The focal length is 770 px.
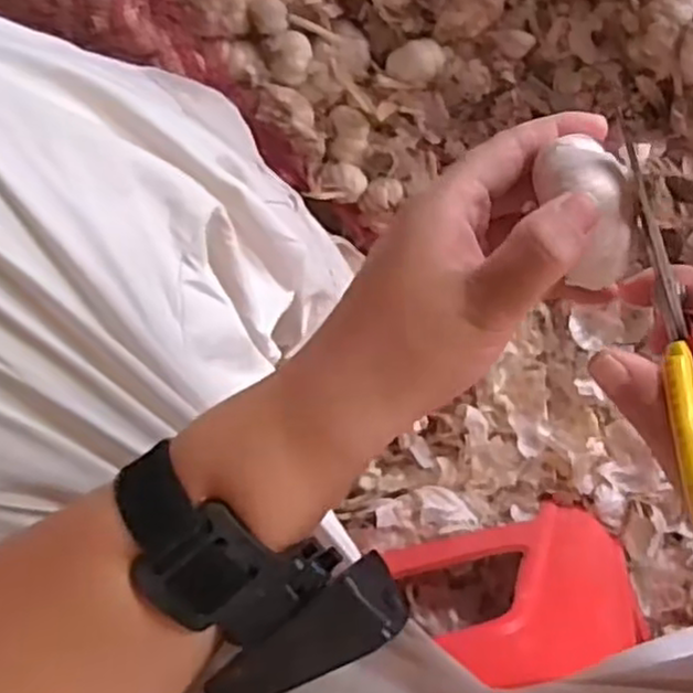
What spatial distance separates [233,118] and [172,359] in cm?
27.6

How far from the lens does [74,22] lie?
655 millimetres

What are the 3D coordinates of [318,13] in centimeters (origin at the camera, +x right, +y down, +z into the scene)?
(-1.7, -28.5, 66.9)

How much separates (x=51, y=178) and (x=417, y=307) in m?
0.183

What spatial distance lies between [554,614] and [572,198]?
35.0 cm

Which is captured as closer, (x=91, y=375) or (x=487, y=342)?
(x=487, y=342)

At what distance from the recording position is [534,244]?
0.238 m

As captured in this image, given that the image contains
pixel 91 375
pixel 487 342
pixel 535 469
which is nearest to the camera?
pixel 487 342

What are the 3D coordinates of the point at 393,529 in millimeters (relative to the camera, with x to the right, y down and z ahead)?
(47, 154, 675)

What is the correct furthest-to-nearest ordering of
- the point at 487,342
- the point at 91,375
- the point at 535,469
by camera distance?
1. the point at 535,469
2. the point at 91,375
3. the point at 487,342

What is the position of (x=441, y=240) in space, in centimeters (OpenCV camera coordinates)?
(3.4, -3.6, 25.7)

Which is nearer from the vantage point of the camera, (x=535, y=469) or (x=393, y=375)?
(x=393, y=375)

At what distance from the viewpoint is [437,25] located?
679 millimetres

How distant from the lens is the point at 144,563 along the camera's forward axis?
0.886 feet

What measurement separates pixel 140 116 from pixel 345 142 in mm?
324

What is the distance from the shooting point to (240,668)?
297mm

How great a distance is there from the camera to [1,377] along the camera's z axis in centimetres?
33.3

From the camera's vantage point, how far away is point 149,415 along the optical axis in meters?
0.346

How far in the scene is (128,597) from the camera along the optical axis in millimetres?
272

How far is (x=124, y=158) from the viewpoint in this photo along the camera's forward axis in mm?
385

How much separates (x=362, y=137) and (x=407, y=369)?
1.626ft

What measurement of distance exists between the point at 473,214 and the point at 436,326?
0.047m
